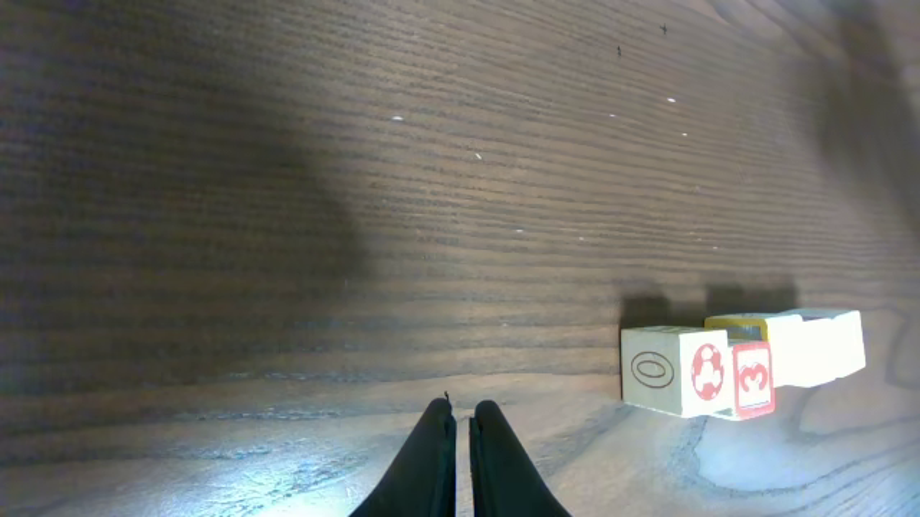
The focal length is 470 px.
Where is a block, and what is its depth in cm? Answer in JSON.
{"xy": [676, 358], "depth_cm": 17.1}
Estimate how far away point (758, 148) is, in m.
0.265
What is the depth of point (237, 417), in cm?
12.2
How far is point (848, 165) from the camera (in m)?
0.327
